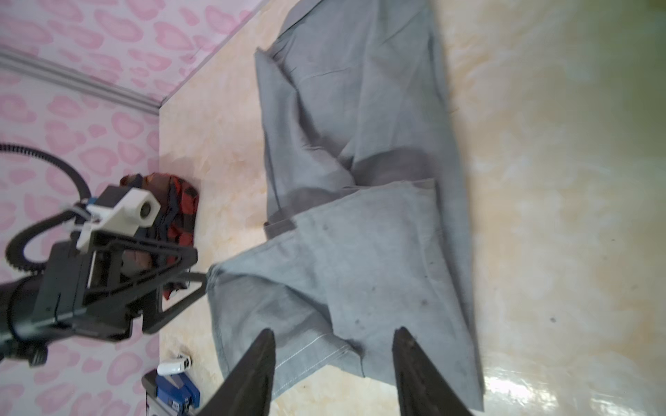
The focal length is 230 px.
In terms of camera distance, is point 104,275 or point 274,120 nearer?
point 104,275

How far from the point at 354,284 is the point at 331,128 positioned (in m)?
0.187

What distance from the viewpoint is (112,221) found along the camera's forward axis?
0.782ft

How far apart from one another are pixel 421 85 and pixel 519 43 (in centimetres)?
7.7

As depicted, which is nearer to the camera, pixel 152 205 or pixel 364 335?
pixel 364 335

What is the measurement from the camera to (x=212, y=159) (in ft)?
1.587

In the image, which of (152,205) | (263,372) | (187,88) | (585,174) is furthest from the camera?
(187,88)

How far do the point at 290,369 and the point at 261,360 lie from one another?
0.189 m

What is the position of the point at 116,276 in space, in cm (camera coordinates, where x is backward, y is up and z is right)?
(-19.0, -5.2, -17.6)

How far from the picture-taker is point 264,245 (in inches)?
9.81

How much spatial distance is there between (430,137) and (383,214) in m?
0.082

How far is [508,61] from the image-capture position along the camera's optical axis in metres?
0.197

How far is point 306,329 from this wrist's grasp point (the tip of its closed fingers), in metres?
0.165

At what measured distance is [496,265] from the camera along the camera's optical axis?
197 mm

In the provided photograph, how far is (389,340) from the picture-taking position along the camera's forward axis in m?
0.221

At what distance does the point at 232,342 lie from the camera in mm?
255

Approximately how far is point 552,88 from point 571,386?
208 millimetres

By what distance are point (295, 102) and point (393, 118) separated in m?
0.160

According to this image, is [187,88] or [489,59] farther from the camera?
[187,88]

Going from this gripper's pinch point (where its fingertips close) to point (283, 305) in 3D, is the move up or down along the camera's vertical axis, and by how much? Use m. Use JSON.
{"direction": "down", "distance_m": 0.051}

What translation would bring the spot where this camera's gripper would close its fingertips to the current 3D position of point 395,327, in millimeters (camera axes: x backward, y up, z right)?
(-121, -52, 61)

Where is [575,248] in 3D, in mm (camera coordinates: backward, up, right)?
(-170, -27, 179)

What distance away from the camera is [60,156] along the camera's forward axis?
565 millimetres

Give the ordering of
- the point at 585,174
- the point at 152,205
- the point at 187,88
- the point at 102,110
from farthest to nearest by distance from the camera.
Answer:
the point at 102,110, the point at 187,88, the point at 152,205, the point at 585,174

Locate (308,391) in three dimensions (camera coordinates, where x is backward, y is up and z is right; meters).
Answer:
(-0.310, -0.228, -0.030)

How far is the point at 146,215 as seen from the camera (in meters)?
0.274

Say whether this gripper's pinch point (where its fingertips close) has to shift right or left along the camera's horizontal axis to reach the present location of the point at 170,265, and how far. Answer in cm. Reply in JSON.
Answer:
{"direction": "left", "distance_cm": 14.2}
